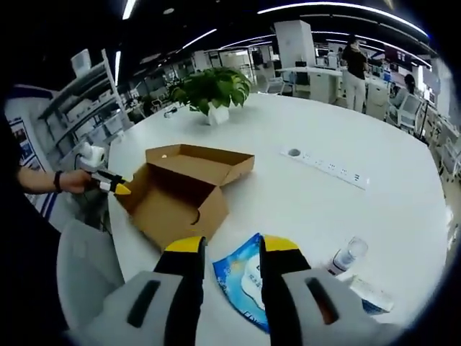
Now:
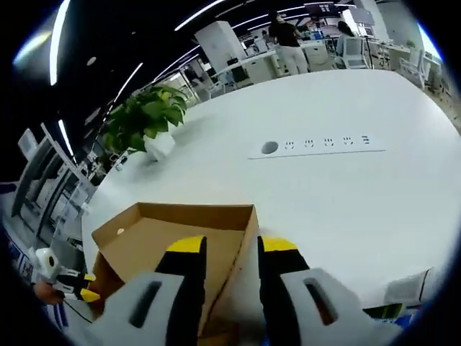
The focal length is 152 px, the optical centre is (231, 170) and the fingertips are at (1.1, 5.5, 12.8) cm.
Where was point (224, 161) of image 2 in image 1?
[262, 147]
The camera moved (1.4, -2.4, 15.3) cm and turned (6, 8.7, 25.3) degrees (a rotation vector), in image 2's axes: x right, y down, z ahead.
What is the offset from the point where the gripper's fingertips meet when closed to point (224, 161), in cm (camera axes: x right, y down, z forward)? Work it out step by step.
In image 1: (262, 147)
Lens distortion: small
With the camera's turn undone = (262, 147) rotated by (-6, -8.7, -25.3) degrees = (230, 157)
Disparity in x = 230 - 224 = 6 px, too small to triangulate
Depth ≈ 36.1 cm
Right of the camera = (x - centre x) · depth / focal length = (224 - 231) · 36.1 / 152 = -1.7 cm
Down from the camera = (y - centre y) · depth / focal length = (161 - 170) · 36.1 / 152 = -2.1 cm
From the fingertips = (right, down, depth) - fingertips = (-1.7, -2.1, 36.1) - (1.1, 5.5, 12.8) = (-2.8, -7.6, 23.3) cm
Between the fingers? no
